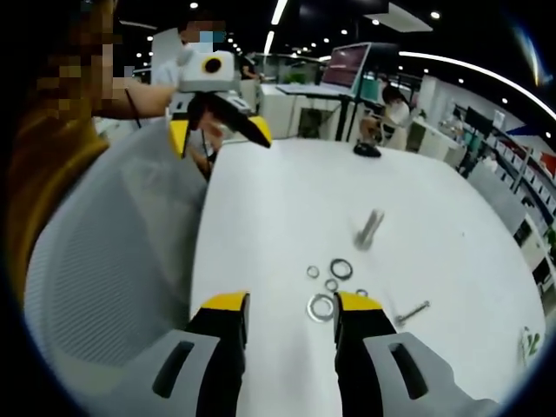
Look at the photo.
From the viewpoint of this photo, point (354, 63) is 0.510 m away.
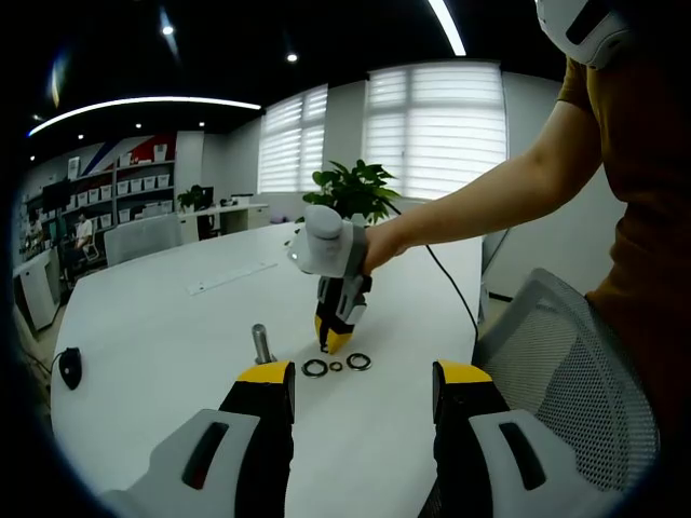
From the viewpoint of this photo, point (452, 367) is 0.097 m away.
